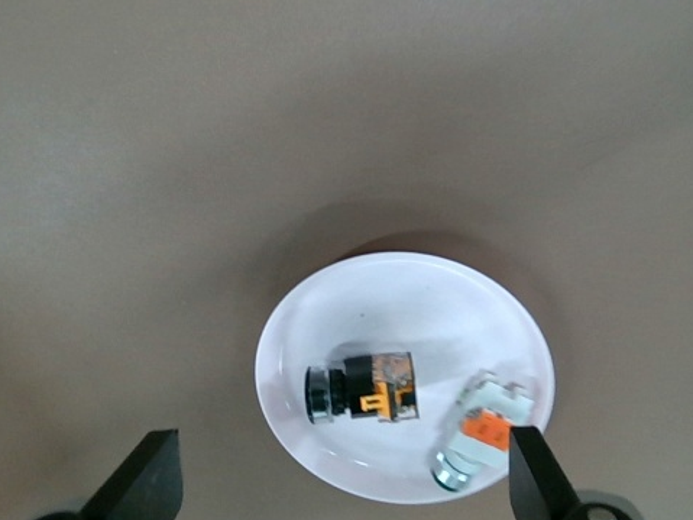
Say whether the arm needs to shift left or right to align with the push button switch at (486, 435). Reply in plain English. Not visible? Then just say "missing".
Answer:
Horizontally, the push button switch at (486, 435) is offset from the gripper to the right.
